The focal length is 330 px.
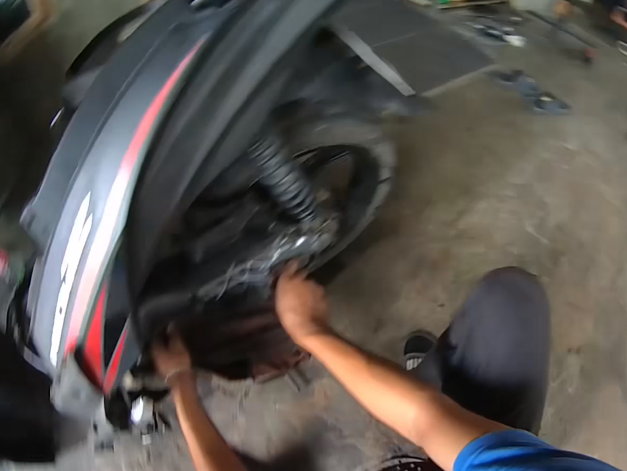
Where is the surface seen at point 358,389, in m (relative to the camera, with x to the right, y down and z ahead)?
(0.049, 0.196, 0.380)

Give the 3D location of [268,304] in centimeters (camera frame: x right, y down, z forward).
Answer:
(-8.9, 12.8, 60.1)

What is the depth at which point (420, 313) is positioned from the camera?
0.810m

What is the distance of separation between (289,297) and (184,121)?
36.4 centimetres

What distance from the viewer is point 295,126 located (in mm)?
436

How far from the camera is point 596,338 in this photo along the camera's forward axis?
61.6cm

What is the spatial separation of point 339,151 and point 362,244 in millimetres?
343

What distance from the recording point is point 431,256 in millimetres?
861

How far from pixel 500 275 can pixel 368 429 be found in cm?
54.1

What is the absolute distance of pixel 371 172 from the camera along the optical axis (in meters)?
0.694

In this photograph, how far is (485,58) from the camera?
1.275m

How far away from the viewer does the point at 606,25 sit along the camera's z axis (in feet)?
5.386

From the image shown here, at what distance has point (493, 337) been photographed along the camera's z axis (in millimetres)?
338

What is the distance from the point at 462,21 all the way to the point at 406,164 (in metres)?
1.243

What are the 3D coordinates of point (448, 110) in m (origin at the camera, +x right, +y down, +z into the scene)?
(0.463, -0.450, 1.024)

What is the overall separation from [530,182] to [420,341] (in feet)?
2.265

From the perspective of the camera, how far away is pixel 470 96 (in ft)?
3.506
